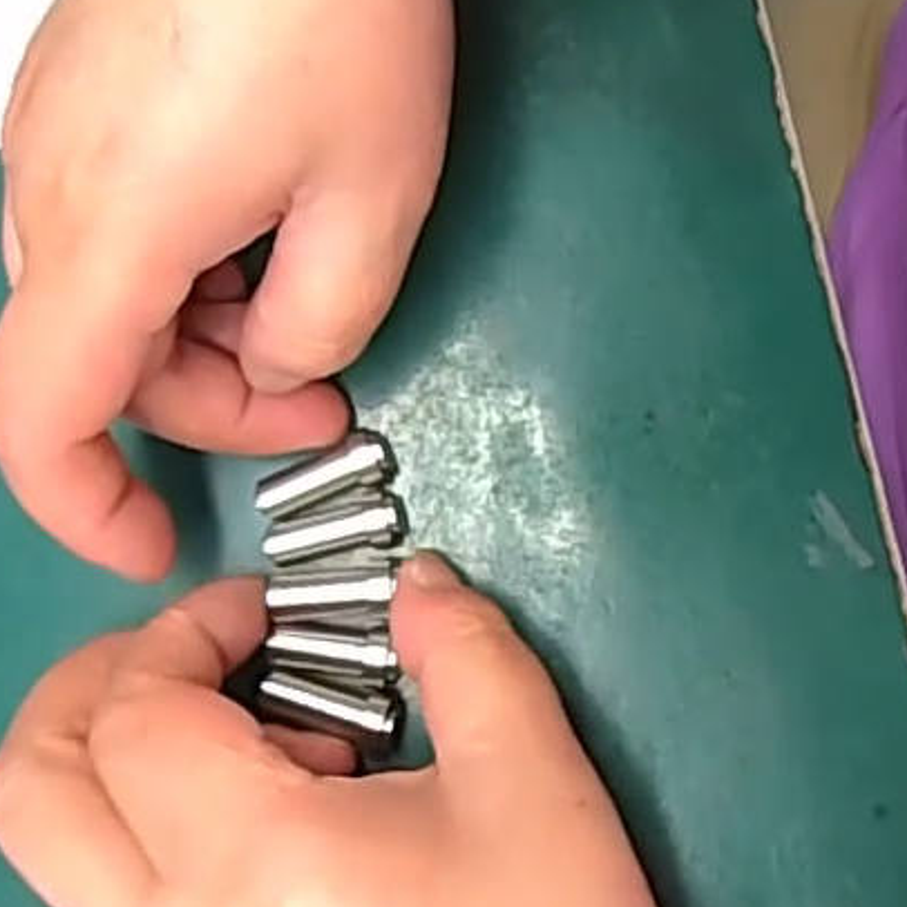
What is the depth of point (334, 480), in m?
0.25
